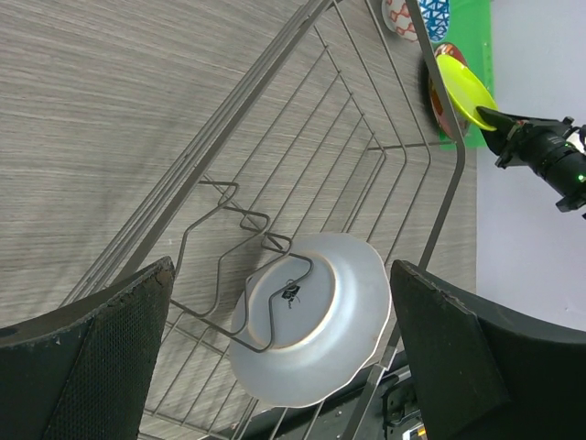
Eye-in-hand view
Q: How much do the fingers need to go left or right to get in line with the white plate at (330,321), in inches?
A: 1.1 in to the right
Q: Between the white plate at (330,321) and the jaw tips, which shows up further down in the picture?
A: the white plate at (330,321)
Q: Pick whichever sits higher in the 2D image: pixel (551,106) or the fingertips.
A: pixel (551,106)
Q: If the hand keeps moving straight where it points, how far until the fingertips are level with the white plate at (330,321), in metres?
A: approx. 0.019 m
